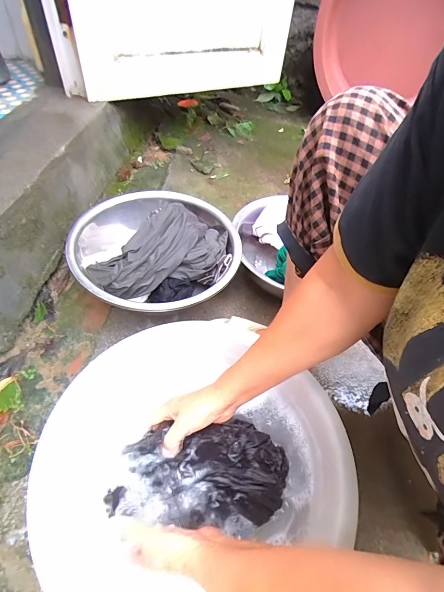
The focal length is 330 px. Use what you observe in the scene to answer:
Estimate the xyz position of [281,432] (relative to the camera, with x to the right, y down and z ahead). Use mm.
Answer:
(93, 213, 514)

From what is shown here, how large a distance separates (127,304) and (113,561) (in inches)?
15.24

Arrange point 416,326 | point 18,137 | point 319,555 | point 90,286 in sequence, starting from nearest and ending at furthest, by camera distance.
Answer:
point 416,326 < point 319,555 < point 90,286 < point 18,137

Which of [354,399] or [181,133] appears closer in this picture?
[354,399]

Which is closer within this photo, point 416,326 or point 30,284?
point 416,326

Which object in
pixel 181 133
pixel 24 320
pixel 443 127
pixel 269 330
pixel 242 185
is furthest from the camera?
pixel 181 133

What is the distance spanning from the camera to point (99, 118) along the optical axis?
99.4 centimetres

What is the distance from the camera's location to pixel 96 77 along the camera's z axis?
98.4 cm

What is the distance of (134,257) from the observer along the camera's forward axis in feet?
2.24

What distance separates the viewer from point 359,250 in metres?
0.29

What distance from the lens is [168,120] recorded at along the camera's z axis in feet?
4.71

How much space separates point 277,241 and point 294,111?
1045 millimetres

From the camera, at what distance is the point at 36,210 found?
727 millimetres

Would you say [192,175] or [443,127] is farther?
[192,175]

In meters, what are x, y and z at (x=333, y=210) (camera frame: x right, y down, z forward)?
(0.137, -0.105, 0.406)

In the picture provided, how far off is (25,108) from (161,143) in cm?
50.3

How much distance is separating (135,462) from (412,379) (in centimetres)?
36.0

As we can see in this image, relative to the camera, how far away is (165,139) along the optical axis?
132.8 cm

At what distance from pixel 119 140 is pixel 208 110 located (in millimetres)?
568

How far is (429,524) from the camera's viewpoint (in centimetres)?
53.3

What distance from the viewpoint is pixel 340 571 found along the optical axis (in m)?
0.24

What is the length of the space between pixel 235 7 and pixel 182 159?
0.46 meters

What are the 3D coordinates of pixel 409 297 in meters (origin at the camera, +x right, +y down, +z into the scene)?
(0.144, 0.001, 0.252)
